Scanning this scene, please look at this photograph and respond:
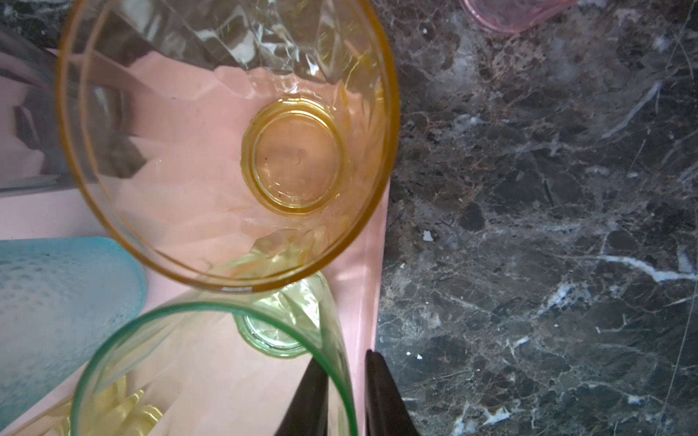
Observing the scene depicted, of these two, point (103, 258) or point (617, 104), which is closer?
point (103, 258)

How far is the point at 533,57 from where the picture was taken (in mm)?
151

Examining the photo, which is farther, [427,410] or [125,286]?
[427,410]

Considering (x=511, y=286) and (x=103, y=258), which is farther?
(x=511, y=286)

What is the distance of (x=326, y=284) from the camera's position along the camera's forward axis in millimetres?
157

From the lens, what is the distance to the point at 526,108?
154 millimetres

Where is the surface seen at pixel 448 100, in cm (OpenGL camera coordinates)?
(6.0, 6.6, -15.2)

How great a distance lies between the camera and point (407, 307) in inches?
6.54

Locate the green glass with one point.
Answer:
[208,372]

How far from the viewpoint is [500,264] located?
16.4 cm

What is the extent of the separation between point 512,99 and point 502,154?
0.101ft

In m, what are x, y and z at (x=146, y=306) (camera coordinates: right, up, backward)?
(-0.134, -0.055, -0.160)

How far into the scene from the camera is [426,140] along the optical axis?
155 mm

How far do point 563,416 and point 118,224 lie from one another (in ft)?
0.905

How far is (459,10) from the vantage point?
0.147 m

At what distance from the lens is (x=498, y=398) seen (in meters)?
0.174

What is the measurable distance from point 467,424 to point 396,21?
254 mm

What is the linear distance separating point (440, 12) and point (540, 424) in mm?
266
